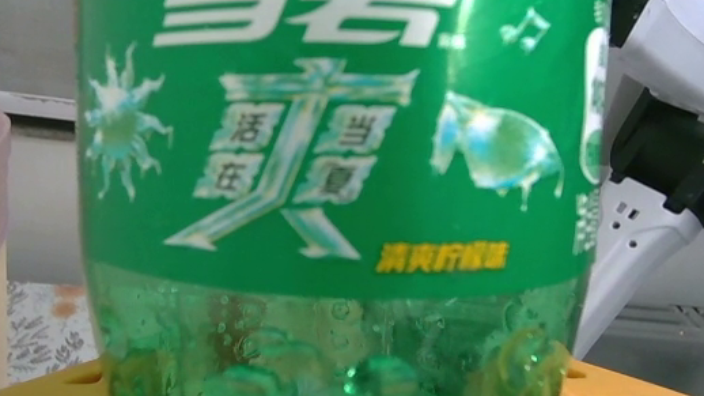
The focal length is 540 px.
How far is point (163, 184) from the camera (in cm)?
5.9
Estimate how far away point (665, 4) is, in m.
0.268
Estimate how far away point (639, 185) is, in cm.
39.5
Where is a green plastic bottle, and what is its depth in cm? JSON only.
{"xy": [341, 46], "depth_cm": 5.3}
